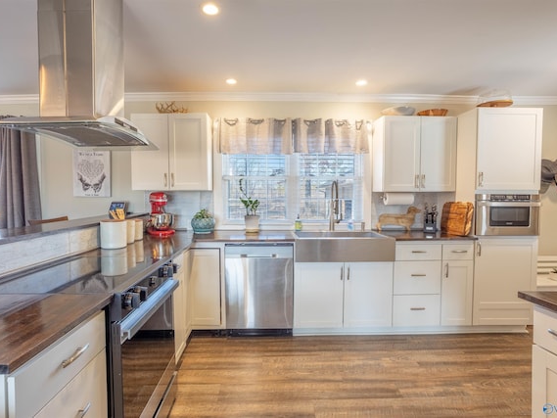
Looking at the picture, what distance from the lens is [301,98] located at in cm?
338

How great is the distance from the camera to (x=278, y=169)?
348cm

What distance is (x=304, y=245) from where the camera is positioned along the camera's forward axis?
277 cm

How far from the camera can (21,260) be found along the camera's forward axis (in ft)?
4.90

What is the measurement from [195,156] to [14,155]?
202 cm

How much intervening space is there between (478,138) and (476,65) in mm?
673

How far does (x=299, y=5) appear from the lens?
1.81 meters

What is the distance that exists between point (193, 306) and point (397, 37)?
9.22 feet

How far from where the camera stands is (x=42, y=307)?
1.05m

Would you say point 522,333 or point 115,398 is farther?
point 522,333

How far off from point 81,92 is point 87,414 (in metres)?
1.57

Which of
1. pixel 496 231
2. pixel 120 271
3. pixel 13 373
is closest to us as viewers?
pixel 13 373

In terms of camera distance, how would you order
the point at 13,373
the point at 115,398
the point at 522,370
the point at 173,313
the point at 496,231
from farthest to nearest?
the point at 496,231, the point at 522,370, the point at 173,313, the point at 115,398, the point at 13,373

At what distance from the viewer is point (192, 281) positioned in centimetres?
275

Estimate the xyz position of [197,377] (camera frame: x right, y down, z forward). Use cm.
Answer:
(-61, 126, 219)

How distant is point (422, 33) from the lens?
2150 millimetres

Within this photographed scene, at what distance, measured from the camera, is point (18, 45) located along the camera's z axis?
2.24 m

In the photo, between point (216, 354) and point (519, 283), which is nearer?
point (216, 354)

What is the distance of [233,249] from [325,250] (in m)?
0.86

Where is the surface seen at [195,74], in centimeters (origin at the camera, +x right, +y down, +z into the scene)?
(-80, -128, 281)

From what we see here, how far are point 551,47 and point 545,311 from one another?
2253 mm

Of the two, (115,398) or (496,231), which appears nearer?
(115,398)

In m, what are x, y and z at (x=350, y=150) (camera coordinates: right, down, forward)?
(0.80, -0.65, 3.32)
